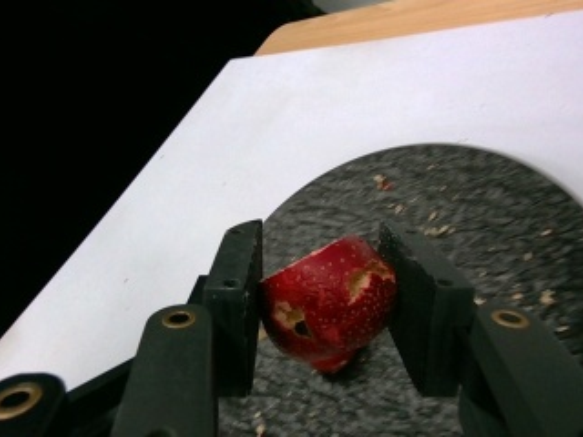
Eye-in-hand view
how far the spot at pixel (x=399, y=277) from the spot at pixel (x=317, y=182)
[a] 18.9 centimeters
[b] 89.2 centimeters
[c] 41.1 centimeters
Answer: [a]
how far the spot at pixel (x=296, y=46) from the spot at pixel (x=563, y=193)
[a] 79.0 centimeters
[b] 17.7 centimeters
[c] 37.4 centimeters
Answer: [c]
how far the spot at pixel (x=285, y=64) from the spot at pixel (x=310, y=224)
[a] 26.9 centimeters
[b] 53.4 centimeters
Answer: [a]
